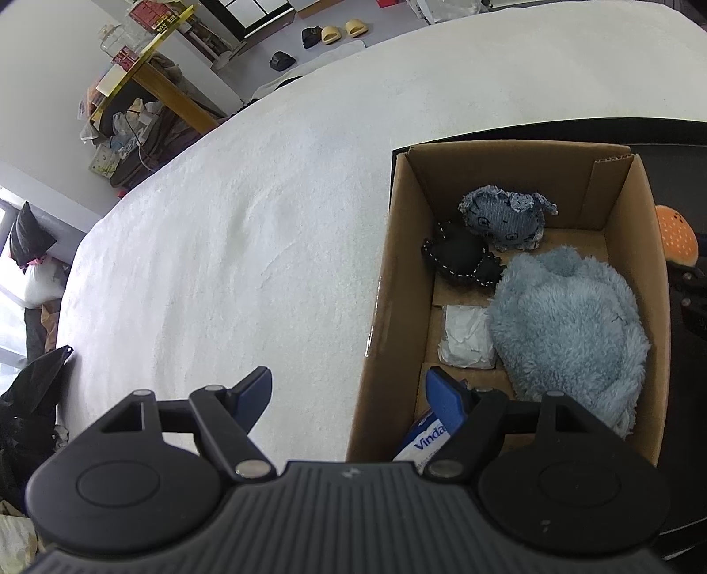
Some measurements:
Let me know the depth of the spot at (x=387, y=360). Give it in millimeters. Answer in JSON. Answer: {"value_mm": 170}
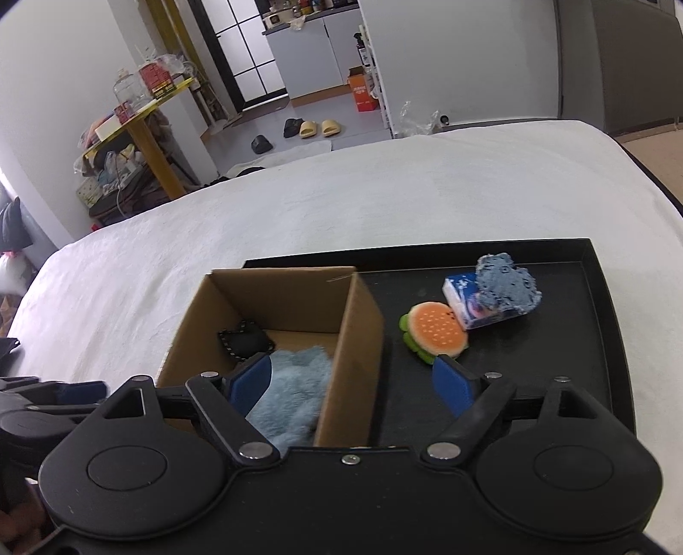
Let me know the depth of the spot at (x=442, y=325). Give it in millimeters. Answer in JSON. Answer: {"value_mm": 258}
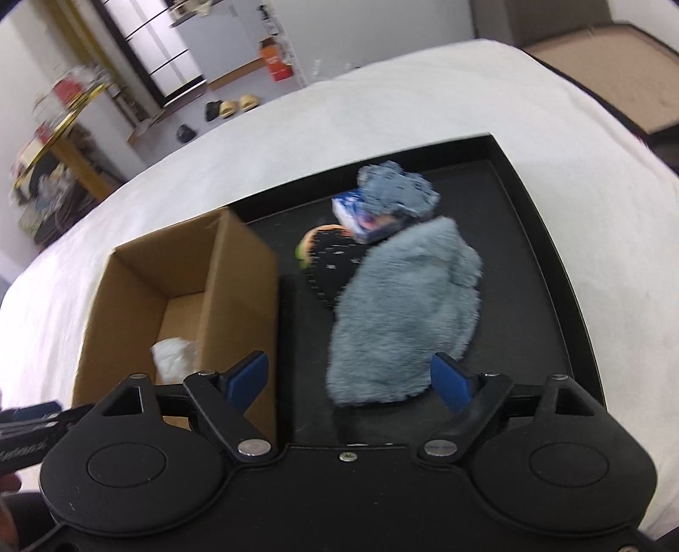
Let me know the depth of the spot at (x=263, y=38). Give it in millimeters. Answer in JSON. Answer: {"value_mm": 1851}
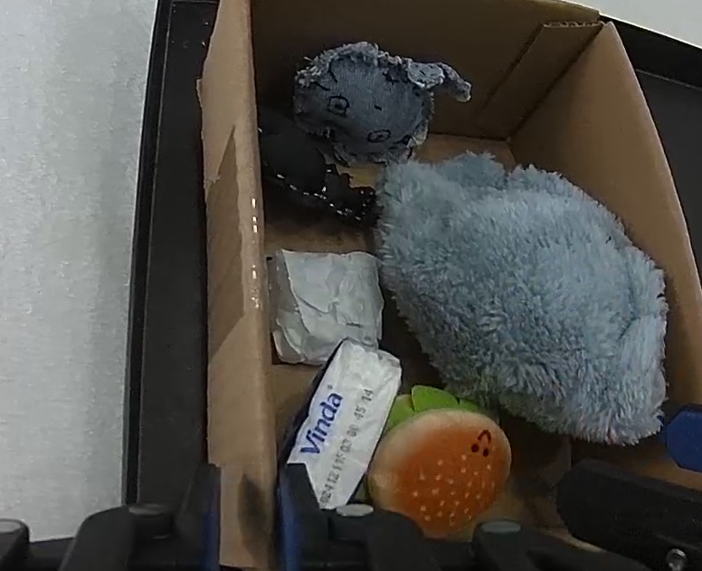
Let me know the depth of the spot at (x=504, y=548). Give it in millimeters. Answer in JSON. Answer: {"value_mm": 91}
